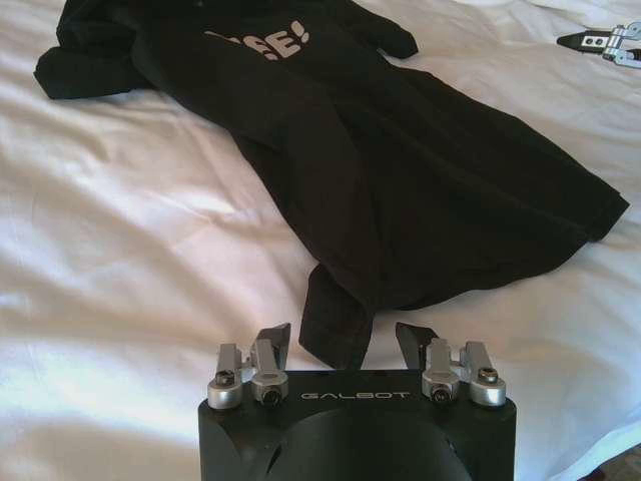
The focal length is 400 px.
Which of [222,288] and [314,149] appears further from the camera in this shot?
[314,149]

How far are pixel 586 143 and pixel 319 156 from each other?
0.371 m

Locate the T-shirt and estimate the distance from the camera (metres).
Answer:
(401, 180), 0.381 metres

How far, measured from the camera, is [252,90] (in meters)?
0.401

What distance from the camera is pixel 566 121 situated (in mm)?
522

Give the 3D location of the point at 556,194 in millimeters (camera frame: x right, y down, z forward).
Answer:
(235, -51, 393)

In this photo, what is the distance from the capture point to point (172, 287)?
282 mm

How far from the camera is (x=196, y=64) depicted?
42.8 cm

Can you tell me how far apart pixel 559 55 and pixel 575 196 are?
37.2 centimetres

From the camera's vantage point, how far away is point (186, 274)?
11.46 inches

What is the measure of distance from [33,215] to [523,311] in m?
0.394

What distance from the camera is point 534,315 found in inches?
12.01

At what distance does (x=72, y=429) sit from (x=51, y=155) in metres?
0.258

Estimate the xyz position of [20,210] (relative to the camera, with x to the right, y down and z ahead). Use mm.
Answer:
(-243, -28, 313)

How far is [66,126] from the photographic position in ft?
1.276

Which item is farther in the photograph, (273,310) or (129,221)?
(129,221)

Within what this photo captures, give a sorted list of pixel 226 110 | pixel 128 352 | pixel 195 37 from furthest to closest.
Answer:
pixel 195 37, pixel 226 110, pixel 128 352

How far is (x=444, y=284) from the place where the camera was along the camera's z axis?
30.9 cm
